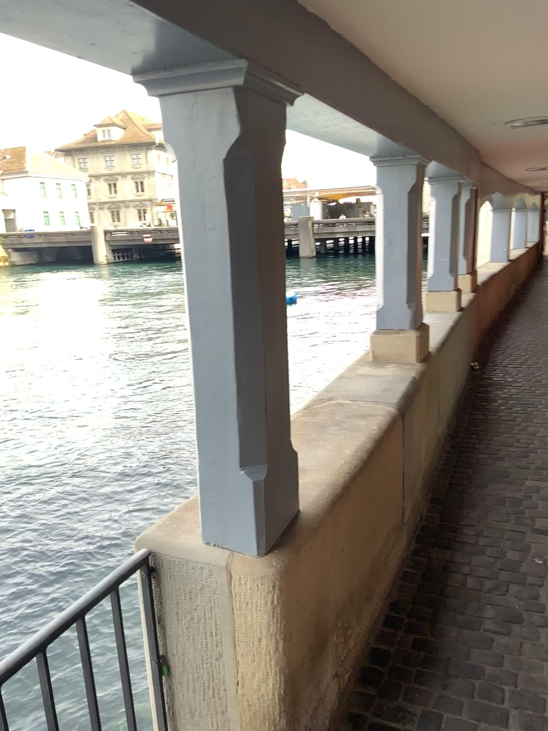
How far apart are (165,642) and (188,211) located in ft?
3.83

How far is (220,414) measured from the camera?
4.90 ft

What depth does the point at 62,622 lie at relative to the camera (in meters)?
1.39

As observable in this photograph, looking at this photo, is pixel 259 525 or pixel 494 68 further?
pixel 494 68

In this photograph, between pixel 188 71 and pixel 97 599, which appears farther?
pixel 97 599

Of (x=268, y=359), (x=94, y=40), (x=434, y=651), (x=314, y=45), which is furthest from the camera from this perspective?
(x=434, y=651)

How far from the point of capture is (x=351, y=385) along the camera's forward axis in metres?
3.02

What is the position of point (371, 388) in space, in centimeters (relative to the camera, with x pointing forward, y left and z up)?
(297, -48, -15)

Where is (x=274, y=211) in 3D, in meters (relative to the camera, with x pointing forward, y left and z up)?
(1.45, 0.00, 0.35)

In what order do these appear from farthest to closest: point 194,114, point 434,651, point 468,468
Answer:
point 468,468, point 434,651, point 194,114

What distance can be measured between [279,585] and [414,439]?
1.89 metres

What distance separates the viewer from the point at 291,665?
5.43ft

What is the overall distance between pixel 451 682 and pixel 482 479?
65.4 inches

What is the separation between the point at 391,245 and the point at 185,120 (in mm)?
2164

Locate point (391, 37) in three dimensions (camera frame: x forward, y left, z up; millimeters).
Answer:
(1825, -356, 963)

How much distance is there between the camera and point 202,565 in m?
1.57

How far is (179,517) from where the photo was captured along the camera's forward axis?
5.64 ft

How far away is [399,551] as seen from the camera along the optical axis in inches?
112

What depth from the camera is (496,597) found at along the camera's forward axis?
2484mm

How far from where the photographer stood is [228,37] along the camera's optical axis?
3.92 feet

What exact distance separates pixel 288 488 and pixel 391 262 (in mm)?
1979

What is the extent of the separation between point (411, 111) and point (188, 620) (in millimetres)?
2393

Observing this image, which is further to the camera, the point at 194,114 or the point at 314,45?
the point at 314,45
